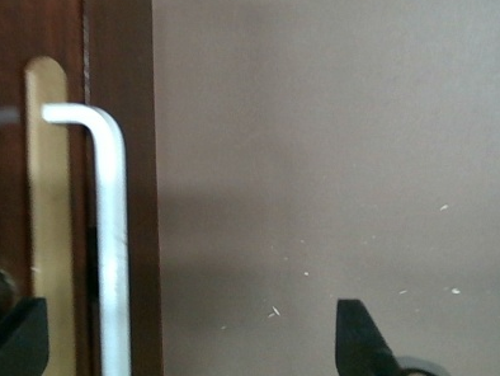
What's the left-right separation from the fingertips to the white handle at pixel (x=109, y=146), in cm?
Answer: It's 3.6 cm to the left.
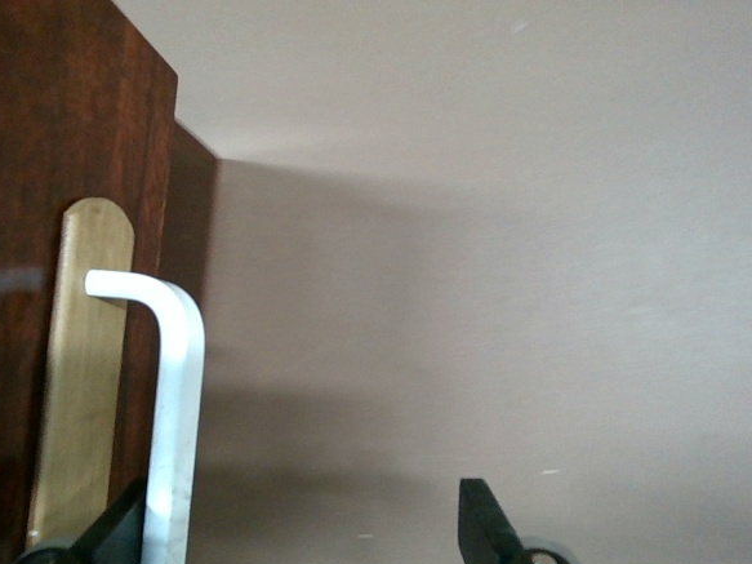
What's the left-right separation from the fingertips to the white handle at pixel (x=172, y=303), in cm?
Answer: It's 3.8 cm to the left.
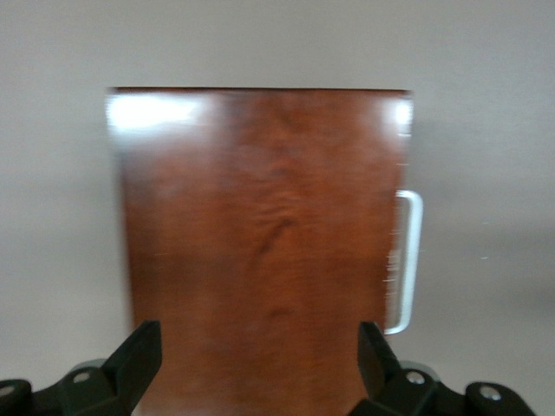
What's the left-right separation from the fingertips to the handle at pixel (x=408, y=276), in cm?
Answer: It's 21.2 cm to the right.
